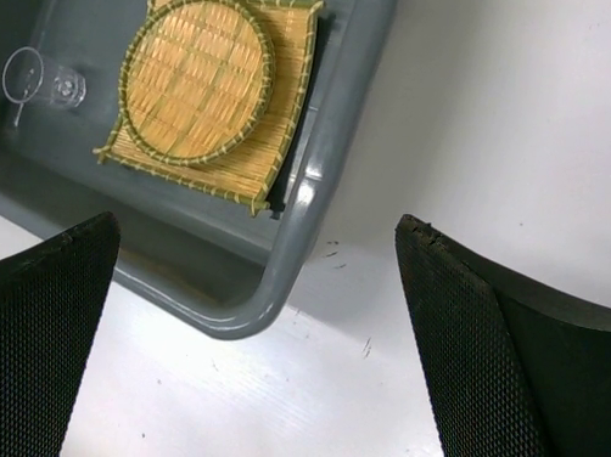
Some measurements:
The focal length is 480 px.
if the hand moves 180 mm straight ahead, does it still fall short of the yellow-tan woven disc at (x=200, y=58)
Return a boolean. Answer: true
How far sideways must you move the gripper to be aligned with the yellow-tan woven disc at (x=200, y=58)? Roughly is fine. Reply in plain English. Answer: Measured left/right from the fingertips, the yellow-tan woven disc at (x=200, y=58) sits 7 cm left.
